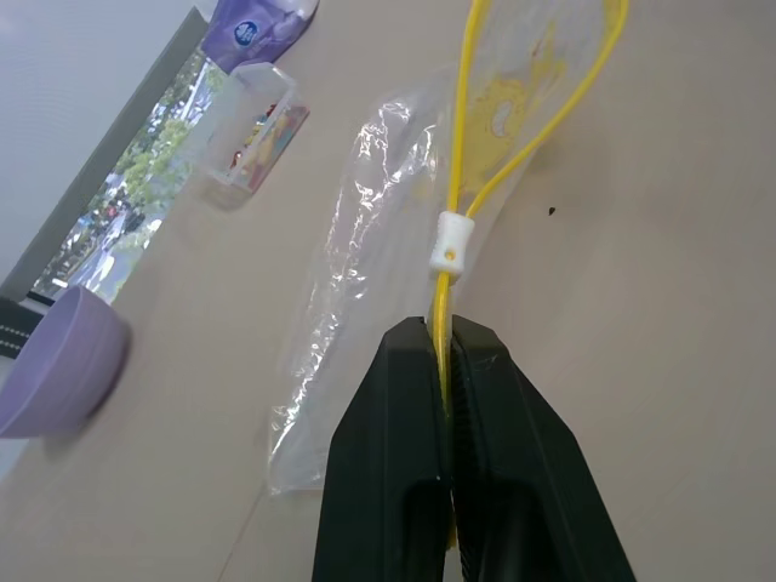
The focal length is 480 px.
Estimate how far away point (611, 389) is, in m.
0.12
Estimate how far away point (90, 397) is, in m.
0.35
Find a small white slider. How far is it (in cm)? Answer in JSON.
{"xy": [454, 229], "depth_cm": 8.9}
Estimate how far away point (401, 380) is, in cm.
7.1
